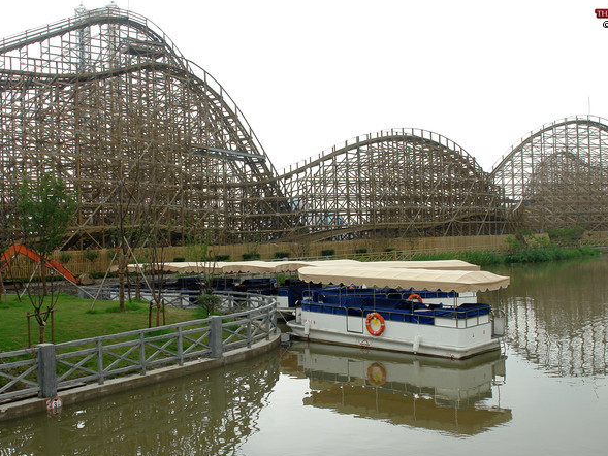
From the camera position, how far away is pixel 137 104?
2951cm

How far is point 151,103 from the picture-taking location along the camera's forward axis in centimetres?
3291

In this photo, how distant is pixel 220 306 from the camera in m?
18.5

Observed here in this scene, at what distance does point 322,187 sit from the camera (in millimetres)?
42123

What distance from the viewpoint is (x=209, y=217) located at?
117 feet

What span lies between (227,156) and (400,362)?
89.6 ft

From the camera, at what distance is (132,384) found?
1093 cm

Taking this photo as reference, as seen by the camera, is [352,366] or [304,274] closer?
[352,366]

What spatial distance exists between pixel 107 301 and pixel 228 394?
30.0 feet

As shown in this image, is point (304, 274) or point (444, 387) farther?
point (304, 274)

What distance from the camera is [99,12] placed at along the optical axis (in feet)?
113

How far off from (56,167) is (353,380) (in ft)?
66.4

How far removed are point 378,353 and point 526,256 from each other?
3502 cm

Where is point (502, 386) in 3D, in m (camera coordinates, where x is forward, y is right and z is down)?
(11.75, 4.02, 3.22)

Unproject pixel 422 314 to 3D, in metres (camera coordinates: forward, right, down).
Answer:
(14.25, 2.91, 2.13)

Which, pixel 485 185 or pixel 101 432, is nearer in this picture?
pixel 101 432

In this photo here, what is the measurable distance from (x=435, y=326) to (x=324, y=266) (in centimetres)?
508

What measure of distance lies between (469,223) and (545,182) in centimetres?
1544

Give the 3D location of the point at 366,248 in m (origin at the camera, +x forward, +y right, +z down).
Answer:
(41.47, 4.47, 1.47)

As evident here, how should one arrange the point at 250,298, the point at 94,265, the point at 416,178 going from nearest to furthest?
the point at 250,298 < the point at 94,265 < the point at 416,178

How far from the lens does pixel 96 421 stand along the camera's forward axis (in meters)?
9.33

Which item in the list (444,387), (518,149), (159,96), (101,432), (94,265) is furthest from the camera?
(518,149)

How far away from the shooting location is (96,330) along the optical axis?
13.1m
